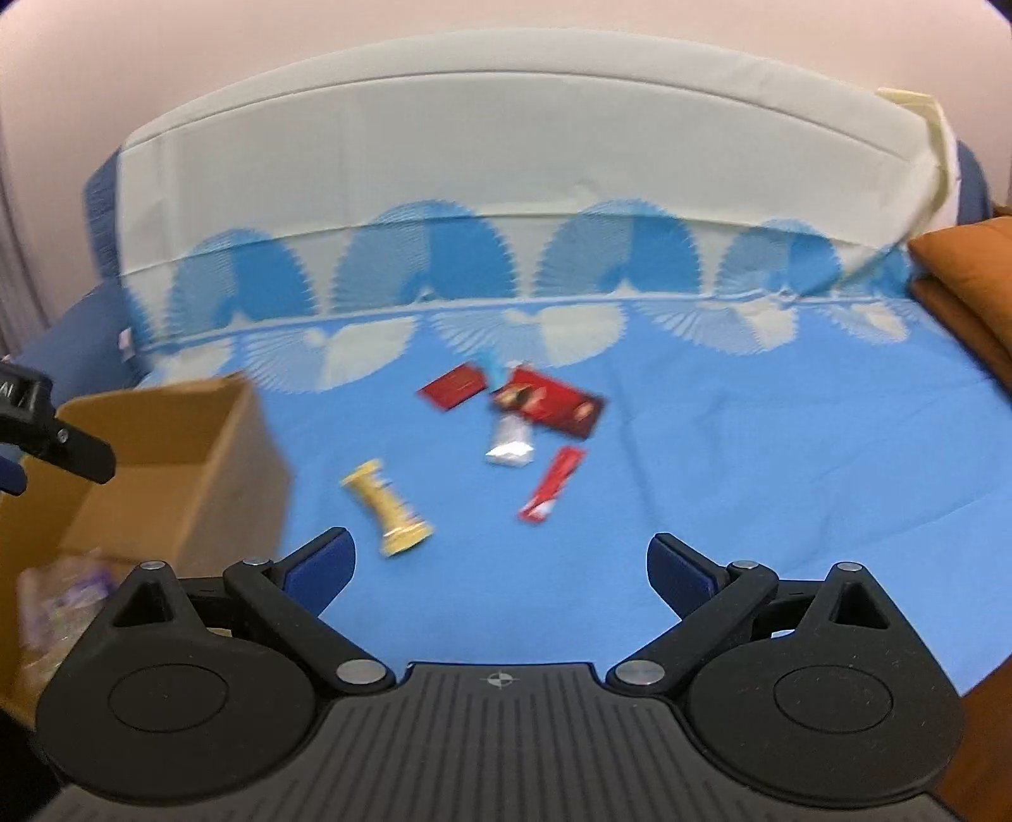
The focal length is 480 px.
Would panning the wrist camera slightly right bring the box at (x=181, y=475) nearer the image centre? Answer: no
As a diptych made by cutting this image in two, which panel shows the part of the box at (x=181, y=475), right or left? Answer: left
